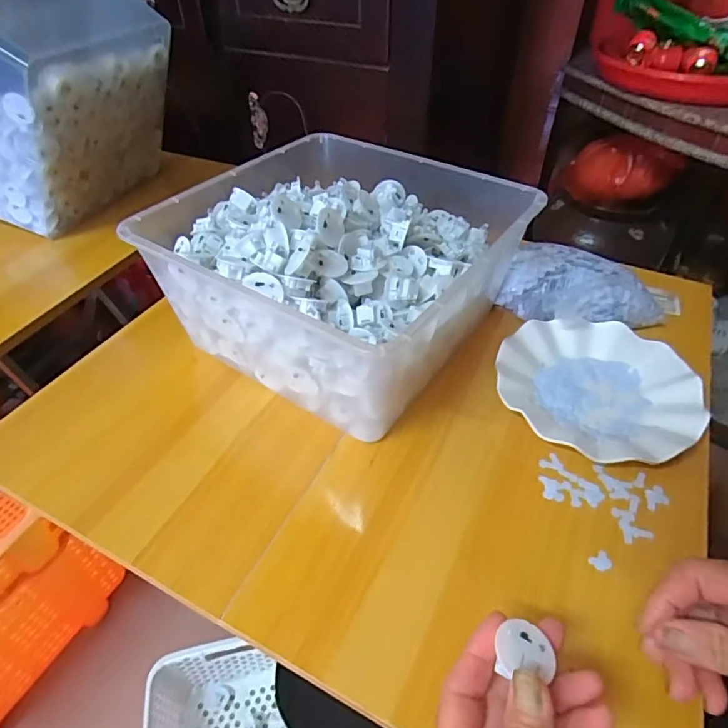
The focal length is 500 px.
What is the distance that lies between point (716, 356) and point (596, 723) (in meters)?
1.152

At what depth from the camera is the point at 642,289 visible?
550mm

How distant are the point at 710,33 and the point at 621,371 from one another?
772mm

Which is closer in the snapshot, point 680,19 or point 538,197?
point 538,197

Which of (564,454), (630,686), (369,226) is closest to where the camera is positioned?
(630,686)

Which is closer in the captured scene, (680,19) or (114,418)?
(114,418)

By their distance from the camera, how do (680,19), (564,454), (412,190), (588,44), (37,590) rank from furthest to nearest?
1. (588,44)
2. (680,19)
3. (37,590)
4. (412,190)
5. (564,454)

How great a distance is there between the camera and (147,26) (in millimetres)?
685

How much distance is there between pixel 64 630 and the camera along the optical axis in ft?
2.552

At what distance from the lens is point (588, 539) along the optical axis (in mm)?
386

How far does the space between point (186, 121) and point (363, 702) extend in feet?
3.548

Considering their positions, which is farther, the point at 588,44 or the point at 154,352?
the point at 588,44

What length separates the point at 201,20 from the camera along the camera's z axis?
82.4 cm

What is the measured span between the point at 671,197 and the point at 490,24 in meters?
0.590

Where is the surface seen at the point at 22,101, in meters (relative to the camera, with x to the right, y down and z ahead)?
(-0.383, -0.294, 0.560)

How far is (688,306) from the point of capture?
0.633 m

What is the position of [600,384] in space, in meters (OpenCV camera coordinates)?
(0.234, 0.021, 0.497)

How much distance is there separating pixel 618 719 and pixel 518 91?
1158 millimetres

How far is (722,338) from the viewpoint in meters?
1.171

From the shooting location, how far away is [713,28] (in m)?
0.879

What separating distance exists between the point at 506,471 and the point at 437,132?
3.197 feet

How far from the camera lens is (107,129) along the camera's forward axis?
27.32 inches

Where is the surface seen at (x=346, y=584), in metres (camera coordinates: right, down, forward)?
(-0.013, 0.159, 0.360)
